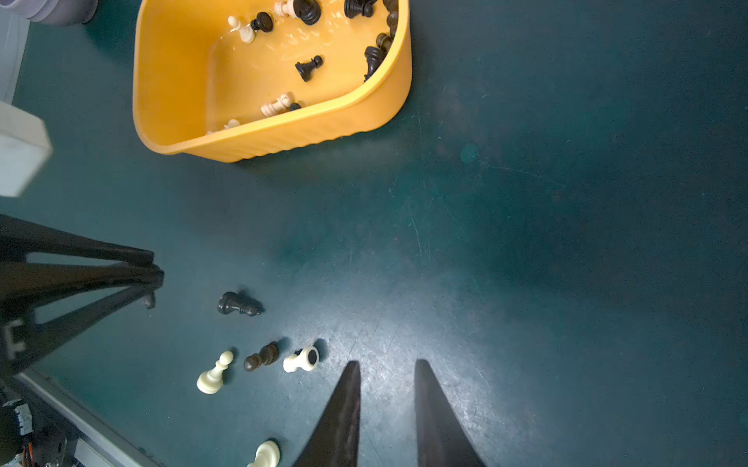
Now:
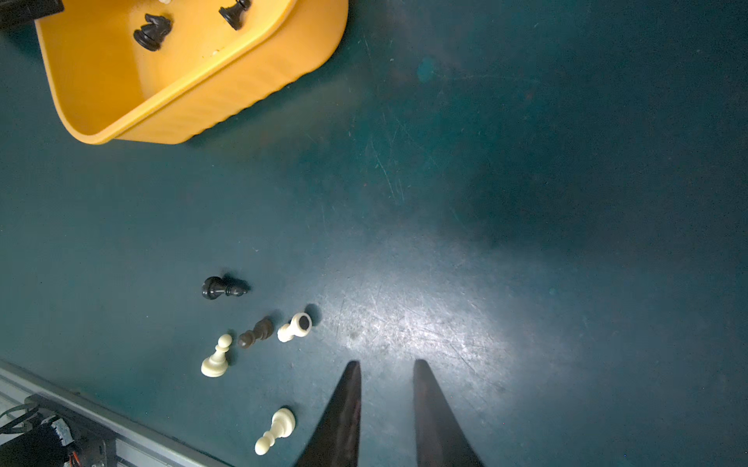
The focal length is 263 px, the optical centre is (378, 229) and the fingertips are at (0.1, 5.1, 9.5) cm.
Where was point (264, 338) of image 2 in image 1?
[267, 364]
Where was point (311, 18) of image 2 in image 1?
[383, 97]
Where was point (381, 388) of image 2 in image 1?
[376, 440]
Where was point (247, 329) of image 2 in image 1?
[254, 352]
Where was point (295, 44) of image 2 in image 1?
[363, 112]
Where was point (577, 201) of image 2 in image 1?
[588, 298]
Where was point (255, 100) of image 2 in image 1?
[309, 143]
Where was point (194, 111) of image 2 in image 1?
[257, 143]
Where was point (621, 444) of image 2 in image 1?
out of view
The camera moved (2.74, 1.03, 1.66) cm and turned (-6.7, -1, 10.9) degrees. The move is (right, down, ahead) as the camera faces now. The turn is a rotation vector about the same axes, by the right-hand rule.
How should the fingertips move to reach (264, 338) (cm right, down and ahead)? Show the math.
In image 1: (267, 364)
Lens distortion: small
Without the rotation = (267, 364) rotated by (6.7, 1, -10.9) degrees = (301, 343)
Parallax in x = 301 - 264 = 37 px
Pixels from centre = 301 - 378 = -77 px
Depth = (focal length * move right - pixels from centre * move ahead) / parallax = (263 * 2.74 - (-77) * 1.66) / 37 = (720.62 - (-127.82)) / 37 = 848.44 / 37 = 22.9 cm
Right of the camera ≈ -10.0 cm
Down from the camera ≈ 8.9 cm
Offset = (right, down, depth) - fingertips = (-10.0, 8.9, 22.9) - (0.1, 5.1, 9.5) = (-10.1, 3.8, 13.4) cm
If I closed now, would that point be between the fingertips? no
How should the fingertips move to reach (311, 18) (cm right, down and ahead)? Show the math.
In image 1: (383, 97)
Lens distortion: small
Without the rotation = (383, 97) rotated by (6.7, 1, -10.9) degrees = (358, 57)
Parallax in x = 358 - 311 = 47 px
Pixels from centre = 358 - 378 = -20 px
Depth = (focal length * move right - pixels from centre * move ahead) / parallax = (263 * 2.74 - (-20) * 1.66) / 47 = (720.62 - (-33.2)) / 47 = 753.82 / 47 = 16.0 cm
Right of the camera ≈ -4.1 cm
Down from the camera ≈ -12.0 cm
Offset = (right, down, depth) - fingertips = (-4.1, -12.0, 16.0) - (0.1, 5.1, 9.5) = (-4.2, -17.1, 6.5) cm
If I closed now, would that point be between the fingertips? no
